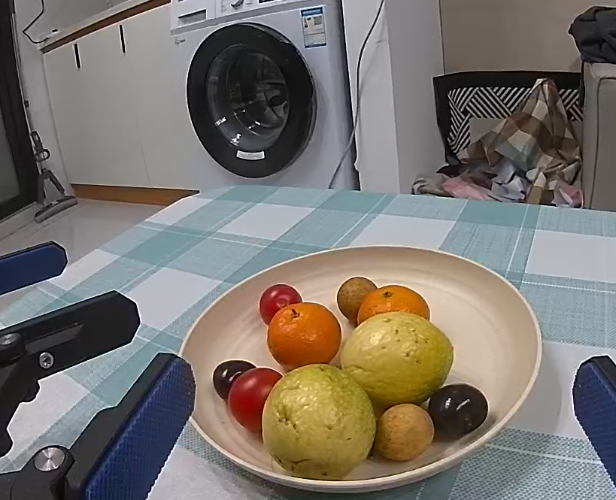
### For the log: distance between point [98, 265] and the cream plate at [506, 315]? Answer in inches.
15.0

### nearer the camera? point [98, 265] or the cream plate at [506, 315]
cream plate at [506, 315]

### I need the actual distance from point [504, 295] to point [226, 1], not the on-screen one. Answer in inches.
47.6

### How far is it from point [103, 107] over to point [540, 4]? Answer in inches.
66.0

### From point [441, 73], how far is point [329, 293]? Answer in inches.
54.3

